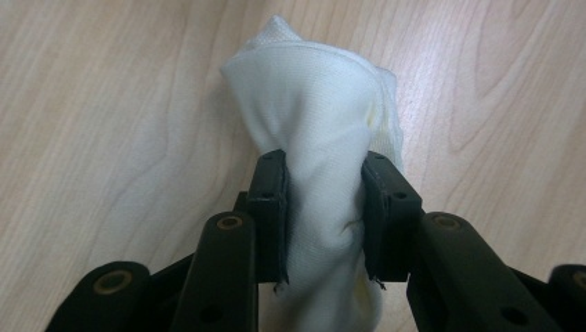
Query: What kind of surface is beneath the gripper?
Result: A pale wood-look surface
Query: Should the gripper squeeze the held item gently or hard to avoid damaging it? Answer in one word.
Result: Gently
Query: Work out how far pixel [516, 177] is from the camera's viewpoint. Give it in cm. Just the number.
Result: 13.6
Query: What's the depth to the pale wooden table at [104, 104], in cm? Just the number.
Result: 13.1
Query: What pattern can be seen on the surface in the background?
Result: Wavy wood grain
Query: What is the depth value of pixel [292, 103], in cm? Just the number.
Result: 9.4
Query: Distance of pixel [214, 101] from the lens, in cm? Just the number.
Result: 13.2
